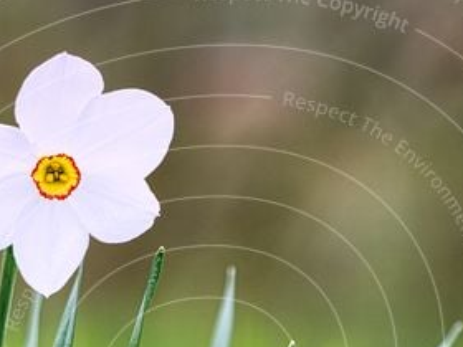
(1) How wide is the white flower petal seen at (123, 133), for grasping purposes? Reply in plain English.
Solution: It measures about 22 mm.
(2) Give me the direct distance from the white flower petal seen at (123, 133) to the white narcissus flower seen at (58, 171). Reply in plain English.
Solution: Around 20 mm.
